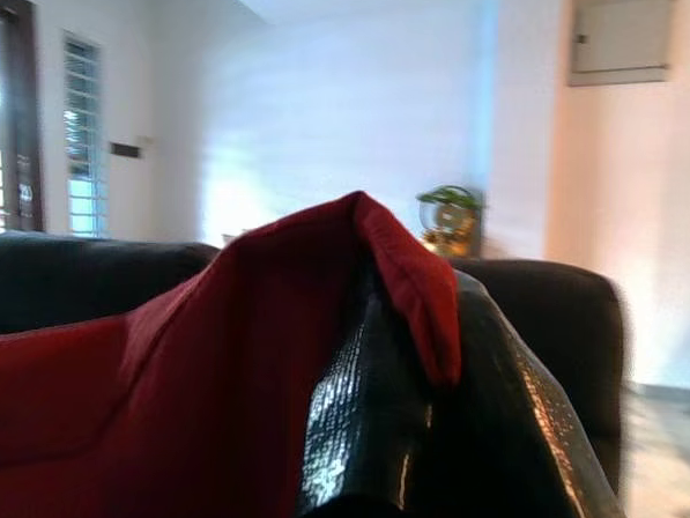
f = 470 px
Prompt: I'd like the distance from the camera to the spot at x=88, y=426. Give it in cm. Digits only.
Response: 9.5

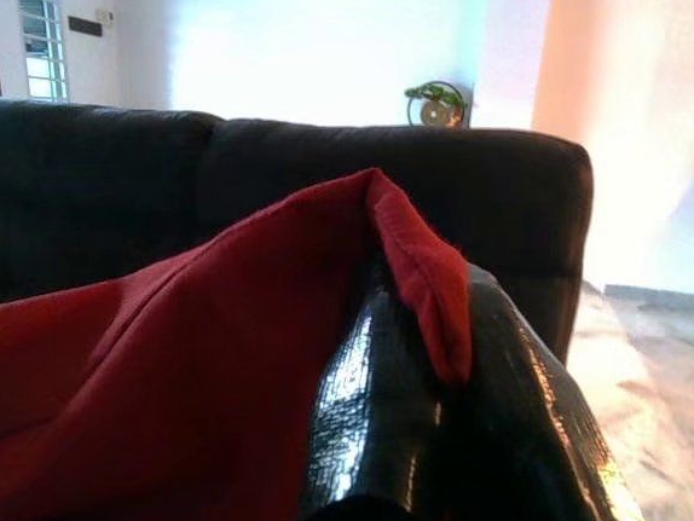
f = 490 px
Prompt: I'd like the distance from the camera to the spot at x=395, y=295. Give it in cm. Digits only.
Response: 6.4

